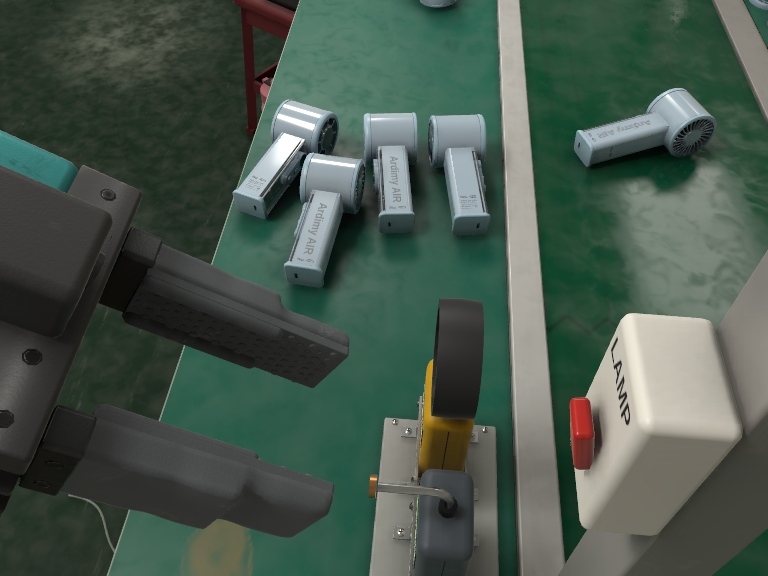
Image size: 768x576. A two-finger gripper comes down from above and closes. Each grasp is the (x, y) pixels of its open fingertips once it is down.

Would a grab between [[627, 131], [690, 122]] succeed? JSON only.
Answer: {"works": false, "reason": "slips"}

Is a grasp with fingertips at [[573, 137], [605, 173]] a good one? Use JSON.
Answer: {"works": false, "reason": "off_balance"}

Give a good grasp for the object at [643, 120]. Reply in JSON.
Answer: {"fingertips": [[642, 106], [677, 148]]}

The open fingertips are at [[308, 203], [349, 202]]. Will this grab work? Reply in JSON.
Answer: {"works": false, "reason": "too_narrow"}

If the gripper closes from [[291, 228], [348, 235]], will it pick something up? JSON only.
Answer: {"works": true}

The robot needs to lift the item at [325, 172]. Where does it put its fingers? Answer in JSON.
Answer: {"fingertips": [[292, 227], [347, 235]]}

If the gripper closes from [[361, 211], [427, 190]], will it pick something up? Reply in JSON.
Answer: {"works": false, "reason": "blocked"}

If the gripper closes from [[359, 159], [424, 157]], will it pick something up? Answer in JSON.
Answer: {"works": true}

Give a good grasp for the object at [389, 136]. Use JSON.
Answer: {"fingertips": [[361, 175], [421, 189]]}

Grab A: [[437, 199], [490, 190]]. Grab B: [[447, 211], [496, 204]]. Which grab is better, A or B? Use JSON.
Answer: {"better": "A", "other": "off_balance"}

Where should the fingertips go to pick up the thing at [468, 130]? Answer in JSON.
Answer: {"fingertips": [[437, 187], [489, 184]]}

